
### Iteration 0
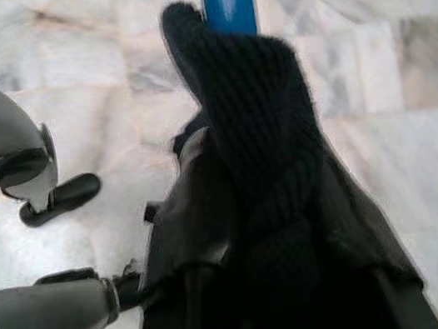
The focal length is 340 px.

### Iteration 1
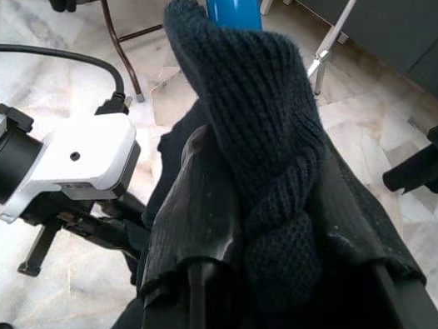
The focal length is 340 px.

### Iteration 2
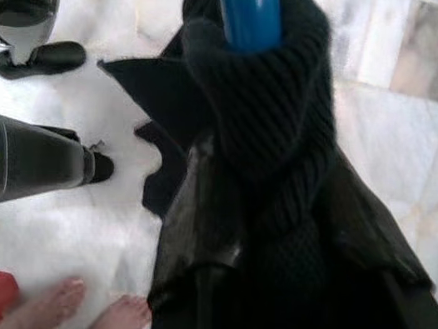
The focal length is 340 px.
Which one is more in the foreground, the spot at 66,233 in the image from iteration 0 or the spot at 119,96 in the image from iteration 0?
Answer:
spot at 66,233 in the image from iteration 0
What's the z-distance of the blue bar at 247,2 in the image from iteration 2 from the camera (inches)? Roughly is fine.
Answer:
2
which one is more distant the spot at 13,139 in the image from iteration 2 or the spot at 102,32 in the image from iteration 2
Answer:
spot at 102,32 in the image from iteration 2
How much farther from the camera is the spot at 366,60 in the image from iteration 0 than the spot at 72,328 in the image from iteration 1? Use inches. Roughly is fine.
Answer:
6
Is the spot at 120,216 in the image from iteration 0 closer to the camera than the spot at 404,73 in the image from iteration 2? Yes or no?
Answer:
yes
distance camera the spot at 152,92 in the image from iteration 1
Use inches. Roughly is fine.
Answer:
48
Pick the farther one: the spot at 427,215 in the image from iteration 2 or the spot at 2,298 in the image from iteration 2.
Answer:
spot at 427,215 in the image from iteration 2
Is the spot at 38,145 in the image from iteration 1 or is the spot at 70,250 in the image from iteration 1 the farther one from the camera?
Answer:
spot at 70,250 in the image from iteration 1
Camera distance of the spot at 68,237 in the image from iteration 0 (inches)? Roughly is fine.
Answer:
30
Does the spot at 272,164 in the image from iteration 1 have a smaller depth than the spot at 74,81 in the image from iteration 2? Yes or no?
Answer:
yes
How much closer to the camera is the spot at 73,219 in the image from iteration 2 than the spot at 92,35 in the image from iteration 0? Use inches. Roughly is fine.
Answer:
8
